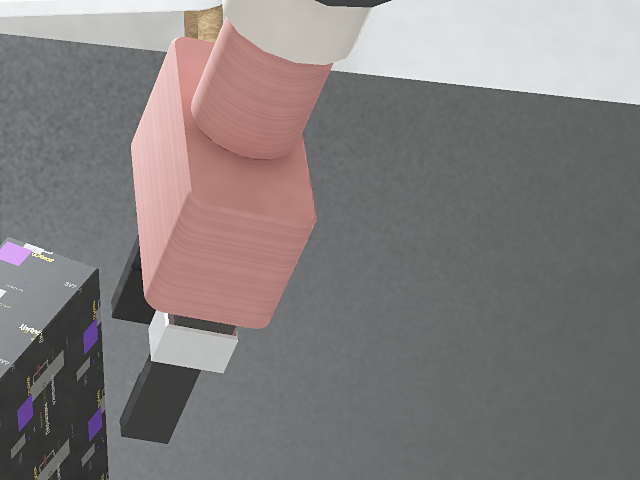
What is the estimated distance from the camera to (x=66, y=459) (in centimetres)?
133.0

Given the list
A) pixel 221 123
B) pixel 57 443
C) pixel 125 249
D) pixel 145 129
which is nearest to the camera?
pixel 221 123

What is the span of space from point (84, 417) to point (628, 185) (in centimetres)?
52.3

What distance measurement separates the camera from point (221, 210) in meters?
0.905

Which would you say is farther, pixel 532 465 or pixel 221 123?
pixel 532 465

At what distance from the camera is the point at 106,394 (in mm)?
1533

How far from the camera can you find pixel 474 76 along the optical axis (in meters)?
3.321

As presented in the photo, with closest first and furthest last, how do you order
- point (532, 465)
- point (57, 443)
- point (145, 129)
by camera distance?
point (145, 129)
point (57, 443)
point (532, 465)

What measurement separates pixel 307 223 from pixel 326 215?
75.6 cm

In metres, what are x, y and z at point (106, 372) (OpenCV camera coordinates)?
(-0.136, 0.084, 1.548)

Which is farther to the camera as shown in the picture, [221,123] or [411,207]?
[411,207]

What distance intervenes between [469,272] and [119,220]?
24.2cm

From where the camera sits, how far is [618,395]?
154.3cm

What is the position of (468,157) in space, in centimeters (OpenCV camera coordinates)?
(10.5, -5.8, 172.4)

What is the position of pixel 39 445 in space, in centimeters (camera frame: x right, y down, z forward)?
(-14.9, 10.9, 129.1)

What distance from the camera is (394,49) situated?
3.364 metres

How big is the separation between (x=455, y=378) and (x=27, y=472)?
35.9 centimetres

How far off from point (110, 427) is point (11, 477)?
0.791 ft

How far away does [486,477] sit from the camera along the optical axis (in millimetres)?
1485

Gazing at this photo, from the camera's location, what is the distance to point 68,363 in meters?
1.293

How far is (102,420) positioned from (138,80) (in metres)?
0.478

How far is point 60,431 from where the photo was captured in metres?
1.311
